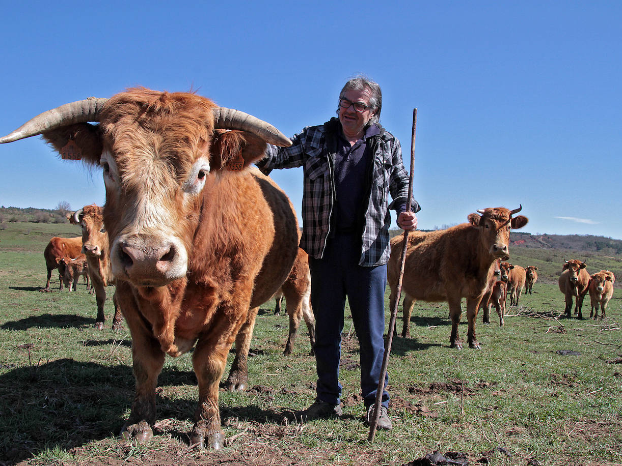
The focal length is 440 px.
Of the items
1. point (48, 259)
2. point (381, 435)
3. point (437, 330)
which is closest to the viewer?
point (381, 435)

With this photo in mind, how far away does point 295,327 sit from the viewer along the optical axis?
7.23 m

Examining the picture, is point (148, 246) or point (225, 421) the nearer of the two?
point (148, 246)

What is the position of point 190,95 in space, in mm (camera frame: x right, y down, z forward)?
(-872, -995, 3168)

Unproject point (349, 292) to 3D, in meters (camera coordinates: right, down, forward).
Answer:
(0.34, 0.54, 3.99)

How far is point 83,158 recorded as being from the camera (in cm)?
320

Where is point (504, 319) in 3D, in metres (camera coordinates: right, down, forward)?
(6.45, 2.89, 14.98)

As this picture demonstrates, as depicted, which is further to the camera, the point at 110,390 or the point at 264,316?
the point at 264,316

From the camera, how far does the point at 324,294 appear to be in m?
4.02

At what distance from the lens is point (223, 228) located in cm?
341

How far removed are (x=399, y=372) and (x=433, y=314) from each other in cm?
939

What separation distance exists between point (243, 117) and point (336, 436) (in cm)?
257

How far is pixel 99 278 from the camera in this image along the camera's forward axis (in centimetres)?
952

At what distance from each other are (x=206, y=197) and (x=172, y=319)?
0.93 meters

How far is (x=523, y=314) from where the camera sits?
1639 cm

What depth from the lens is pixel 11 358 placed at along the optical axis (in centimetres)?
527

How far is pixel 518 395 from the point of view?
520 cm

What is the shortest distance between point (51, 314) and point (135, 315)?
8.79m

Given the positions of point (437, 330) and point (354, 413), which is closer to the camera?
point (354, 413)

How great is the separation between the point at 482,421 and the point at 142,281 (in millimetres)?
3287

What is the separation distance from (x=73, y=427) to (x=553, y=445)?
377 cm

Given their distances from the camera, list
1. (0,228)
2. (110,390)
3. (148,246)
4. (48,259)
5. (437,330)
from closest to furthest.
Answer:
1. (148,246)
2. (110,390)
3. (437,330)
4. (48,259)
5. (0,228)

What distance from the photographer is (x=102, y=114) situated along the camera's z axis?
299 cm
